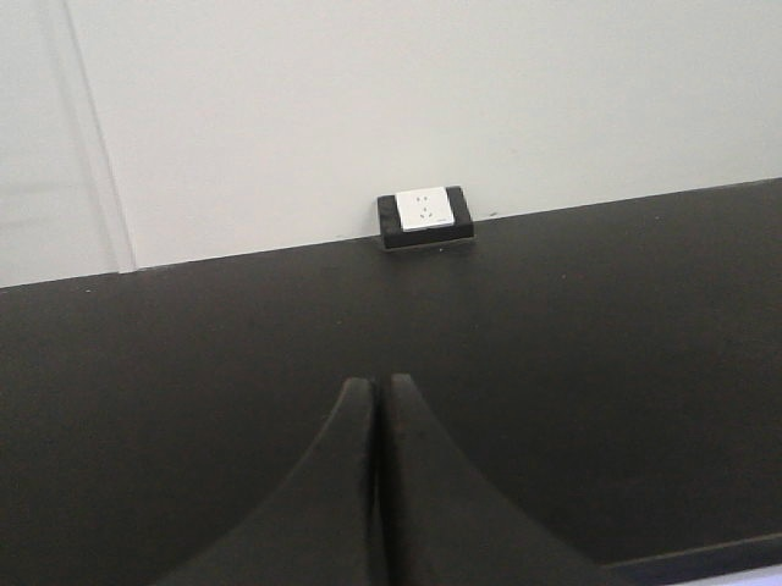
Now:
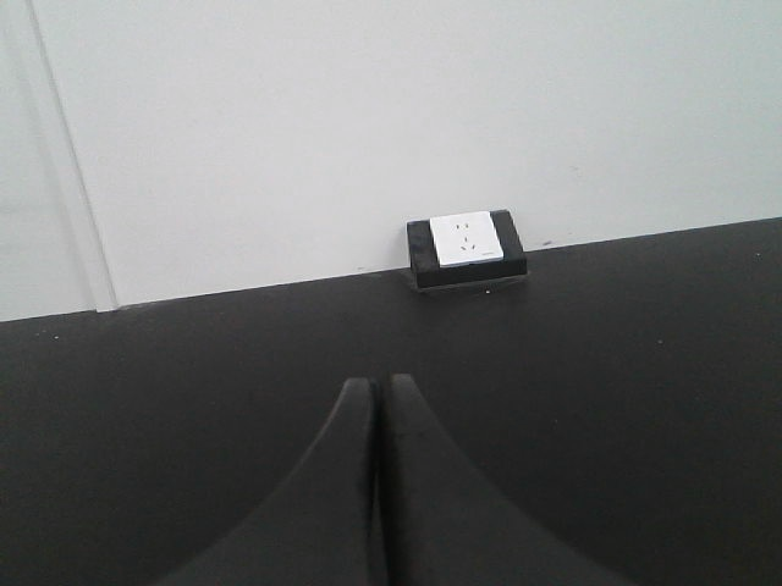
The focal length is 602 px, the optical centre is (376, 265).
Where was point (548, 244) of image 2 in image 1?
[493, 215]
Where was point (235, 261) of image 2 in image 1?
[234, 230]
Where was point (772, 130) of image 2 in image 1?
[674, 118]
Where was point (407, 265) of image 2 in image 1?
[377, 233]
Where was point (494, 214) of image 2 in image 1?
[448, 189]
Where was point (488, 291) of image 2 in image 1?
[441, 249]
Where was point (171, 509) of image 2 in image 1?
[201, 385]
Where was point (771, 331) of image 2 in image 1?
[647, 267]
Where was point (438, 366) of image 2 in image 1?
[397, 298]
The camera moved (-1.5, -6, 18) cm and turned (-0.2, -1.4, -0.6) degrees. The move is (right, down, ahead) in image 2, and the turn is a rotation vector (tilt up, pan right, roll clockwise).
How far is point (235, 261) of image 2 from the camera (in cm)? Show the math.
Same point in image 1: (234, 230)
Lens distortion: small
Corrected for the turn = (234, 230) rotated by (0.2, 1.4, 0.6) degrees = (250, 227)
Shift in y = 227 - 261 = -34 px
Pixels from centre = 227 - 265 = -38 px
Depth = (focal length * move down - pixels from centre * move ahead) / shift = (602 * (-6) - (-38) * 18) / (-34) = (-3612 - (-684)) / (-34) = -2928 / (-34) = 86.1 cm
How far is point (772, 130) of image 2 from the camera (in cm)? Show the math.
Same point in image 1: (674, 118)
Lens distortion: small
Corrected for the turn = (674, 118) rotated by (0.2, 1.4, 0.6) degrees = (694, 117)
Shift in x = 694 - 772 = -78 px
Pixels from centre = 694 - 376 = 318 px
Depth = (focal length * move right - pixels from centre * move ahead) / shift = (602 * (-1.5) - 318 * 18) / (-78) = (-903 - 5724) / (-78) = -6627 / (-78) = 85.0 cm
